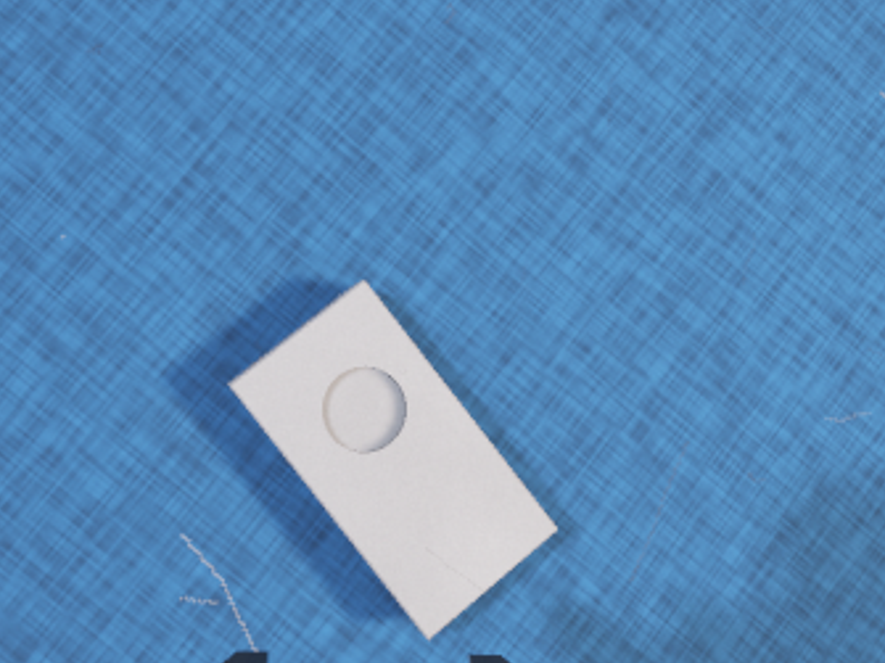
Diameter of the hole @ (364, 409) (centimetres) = 1.8
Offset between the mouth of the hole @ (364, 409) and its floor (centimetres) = 0.4
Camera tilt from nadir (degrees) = 12
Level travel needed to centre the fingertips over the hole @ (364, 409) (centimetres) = 2.8
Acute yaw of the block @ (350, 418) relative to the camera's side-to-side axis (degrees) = 52
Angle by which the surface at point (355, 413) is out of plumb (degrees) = 90
